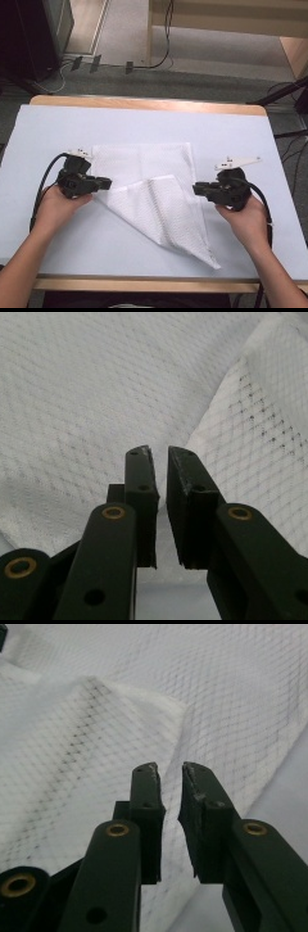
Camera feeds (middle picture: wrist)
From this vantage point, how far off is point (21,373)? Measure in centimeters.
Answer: 14 centimeters
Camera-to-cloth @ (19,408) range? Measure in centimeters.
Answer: 13 centimeters
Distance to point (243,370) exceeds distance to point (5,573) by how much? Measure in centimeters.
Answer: 14 centimeters
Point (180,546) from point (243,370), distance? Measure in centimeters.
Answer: 15 centimeters
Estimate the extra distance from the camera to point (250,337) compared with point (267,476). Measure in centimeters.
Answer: 4 centimeters
